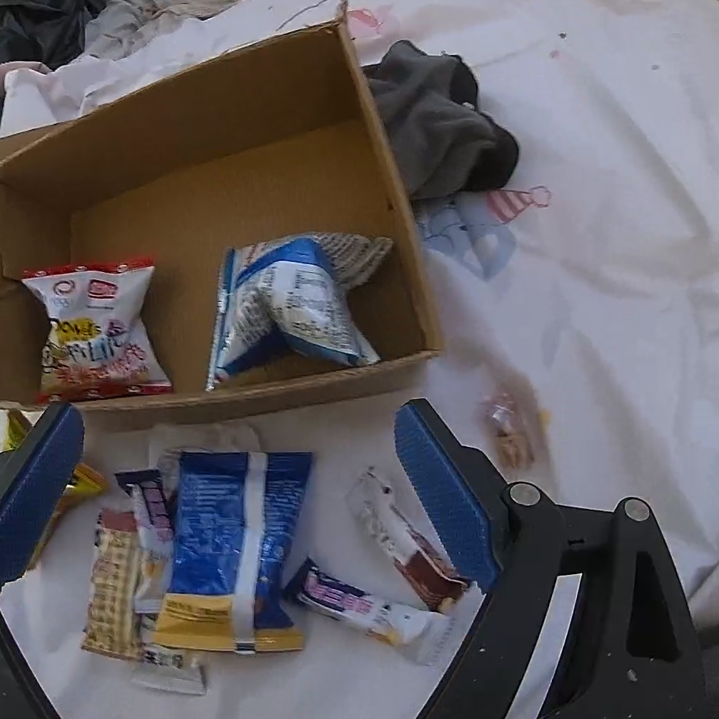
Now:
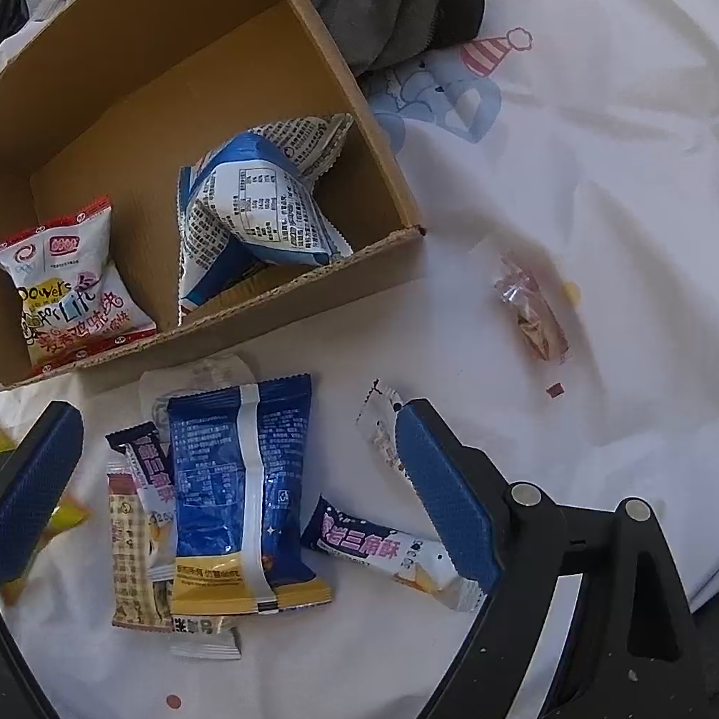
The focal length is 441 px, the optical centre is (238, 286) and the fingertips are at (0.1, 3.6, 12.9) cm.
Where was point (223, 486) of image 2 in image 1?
[222, 537]
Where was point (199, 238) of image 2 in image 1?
[248, 320]
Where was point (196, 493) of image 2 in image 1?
[196, 539]
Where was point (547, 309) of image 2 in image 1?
[523, 428]
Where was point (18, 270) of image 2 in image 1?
[54, 302]
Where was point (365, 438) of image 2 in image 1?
[353, 513]
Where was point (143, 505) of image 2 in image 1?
[141, 542]
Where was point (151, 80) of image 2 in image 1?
[215, 159]
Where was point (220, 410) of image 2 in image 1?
[230, 470]
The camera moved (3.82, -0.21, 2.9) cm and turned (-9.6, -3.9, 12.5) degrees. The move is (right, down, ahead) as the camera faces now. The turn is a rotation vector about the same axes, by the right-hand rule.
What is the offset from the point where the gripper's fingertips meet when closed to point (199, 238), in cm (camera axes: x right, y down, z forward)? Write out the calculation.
In image 1: (248, 320)
Lens distortion: small
Without the rotation = (248, 320) rotated by (9.6, 3.9, -12.5) degrees = (277, 240)
Parallax in x = 277 − 199 = 78 px
Pixels from centre = 277 − 238 = 39 px
Depth = (focal length × move right − pixels from centre × move ahead) ÷ parallax = (441 × 3.82 − 39 × 2.9) ÷ 78 = (1684.62 − 113.1) ÷ 78 = 1571.52 ÷ 78 = 20.1 cm
Right of the camera = (x − centre x) × depth ÷ focal length = (199 − 238) × 20.1 ÷ 441 = -1.8 cm
Down from the camera = (y − centre y) × depth ÷ focal length = (238 − 286) × 20.1 ÷ 441 = -2.2 cm
Offset = (right, down, depth) − fingertips = (-1.8, -2.2, 20.1) − (0.1, 3.6, 12.9) = (-1.9, -5.8, 7.2) cm
Between the fingers? no
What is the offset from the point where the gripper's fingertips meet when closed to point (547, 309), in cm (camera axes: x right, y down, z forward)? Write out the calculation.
In image 1: (523, 428)
Lens distortion: too large to triangulate
Depth ≈ 15.2 cm
Right of the camera ≈ 13.0 cm
Down from the camera ≈ 1.0 cm
Offset = (right, down, depth) − fingertips = (13.0, 1.0, 15.2) − (0.1, 3.6, 12.9) = (12.9, -2.6, 2.3) cm
Between the fingers? no
